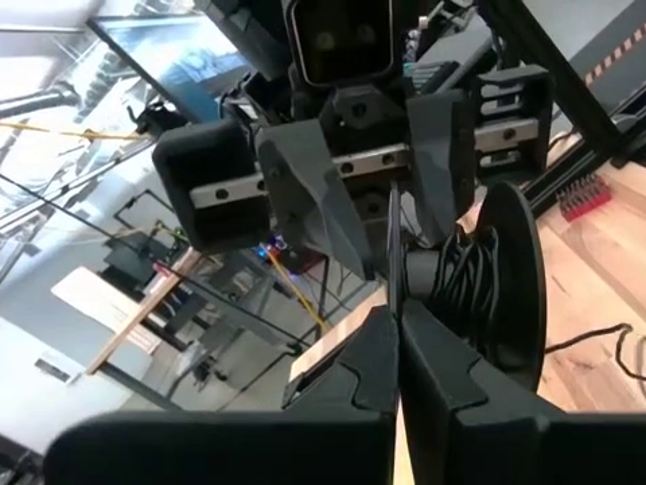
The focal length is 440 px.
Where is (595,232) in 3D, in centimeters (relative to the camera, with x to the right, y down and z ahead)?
(35.8, -1.3, 54.2)

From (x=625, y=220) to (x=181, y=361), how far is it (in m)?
3.583

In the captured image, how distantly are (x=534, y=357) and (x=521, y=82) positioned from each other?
14.3cm

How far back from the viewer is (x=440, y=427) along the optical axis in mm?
63

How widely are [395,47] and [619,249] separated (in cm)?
44.7

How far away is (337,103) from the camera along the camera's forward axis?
20.2 centimetres

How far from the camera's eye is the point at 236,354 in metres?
3.968

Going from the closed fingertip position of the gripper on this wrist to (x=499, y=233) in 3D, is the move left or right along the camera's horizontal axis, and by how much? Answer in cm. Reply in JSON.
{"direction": "right", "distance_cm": 3.5}

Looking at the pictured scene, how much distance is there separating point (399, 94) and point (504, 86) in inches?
1.97

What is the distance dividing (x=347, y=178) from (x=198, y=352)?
3.577 meters

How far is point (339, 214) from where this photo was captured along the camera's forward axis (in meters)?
0.162

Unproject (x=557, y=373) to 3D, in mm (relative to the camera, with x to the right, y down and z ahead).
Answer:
(256, 143, 451)

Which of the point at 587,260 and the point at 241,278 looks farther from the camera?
the point at 241,278

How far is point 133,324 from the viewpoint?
3.095 meters

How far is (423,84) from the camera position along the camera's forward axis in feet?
3.434

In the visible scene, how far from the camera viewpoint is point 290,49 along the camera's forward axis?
24.6cm

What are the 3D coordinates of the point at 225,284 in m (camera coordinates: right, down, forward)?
(-0.745, 0.328, 3.447)

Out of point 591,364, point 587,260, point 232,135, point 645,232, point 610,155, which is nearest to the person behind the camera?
point 232,135

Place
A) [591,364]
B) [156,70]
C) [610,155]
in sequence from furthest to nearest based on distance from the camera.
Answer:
[156,70] → [610,155] → [591,364]

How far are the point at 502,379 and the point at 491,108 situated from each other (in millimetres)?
177

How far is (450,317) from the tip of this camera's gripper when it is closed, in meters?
0.022

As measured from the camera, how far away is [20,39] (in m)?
3.544

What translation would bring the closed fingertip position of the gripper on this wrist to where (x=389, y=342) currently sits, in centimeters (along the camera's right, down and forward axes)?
(-0.7, -0.2, -3.0)

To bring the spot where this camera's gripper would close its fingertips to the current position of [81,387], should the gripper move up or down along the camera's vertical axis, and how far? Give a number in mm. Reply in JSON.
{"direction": "down", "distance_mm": 1547}

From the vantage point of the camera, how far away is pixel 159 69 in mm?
964

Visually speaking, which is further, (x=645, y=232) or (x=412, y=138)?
(x=645, y=232)

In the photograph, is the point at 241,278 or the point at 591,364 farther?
the point at 241,278
